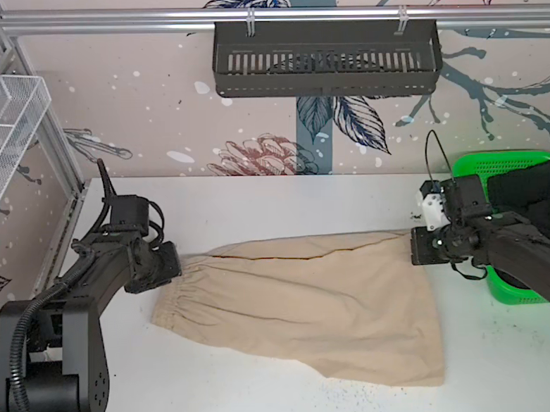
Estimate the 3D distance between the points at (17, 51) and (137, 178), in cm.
37.6
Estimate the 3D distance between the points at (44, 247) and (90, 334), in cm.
74.7
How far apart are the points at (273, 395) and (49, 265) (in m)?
0.602
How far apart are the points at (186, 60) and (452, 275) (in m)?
0.689
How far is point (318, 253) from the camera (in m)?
1.057
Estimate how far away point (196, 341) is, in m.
0.950
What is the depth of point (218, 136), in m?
1.182
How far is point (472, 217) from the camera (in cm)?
77.6
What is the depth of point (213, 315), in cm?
96.2
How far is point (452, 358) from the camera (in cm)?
93.6
